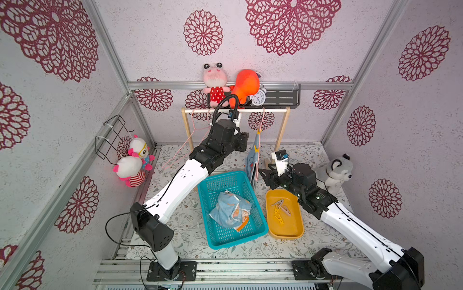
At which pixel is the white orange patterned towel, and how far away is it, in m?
(245, 214), 0.891 m
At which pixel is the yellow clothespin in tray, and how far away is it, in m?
(278, 217), 0.893 m
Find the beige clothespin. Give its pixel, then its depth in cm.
(284, 208), 92.0 cm
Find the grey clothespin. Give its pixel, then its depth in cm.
(279, 202), 94.8 cm
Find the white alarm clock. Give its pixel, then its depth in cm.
(258, 99), 91.9 cm
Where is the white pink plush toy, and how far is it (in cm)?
(128, 169), 86.8 cm
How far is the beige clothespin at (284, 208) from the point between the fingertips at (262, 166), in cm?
31.4
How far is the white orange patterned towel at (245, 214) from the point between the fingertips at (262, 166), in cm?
29.1
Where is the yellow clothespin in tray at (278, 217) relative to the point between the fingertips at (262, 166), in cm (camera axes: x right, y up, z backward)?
10.4, -26.0, -14.5
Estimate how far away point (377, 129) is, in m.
0.84
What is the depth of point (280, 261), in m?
0.80
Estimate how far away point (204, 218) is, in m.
0.80
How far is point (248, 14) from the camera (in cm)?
73.1
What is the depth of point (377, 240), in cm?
43.8
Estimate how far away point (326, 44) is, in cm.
81.6
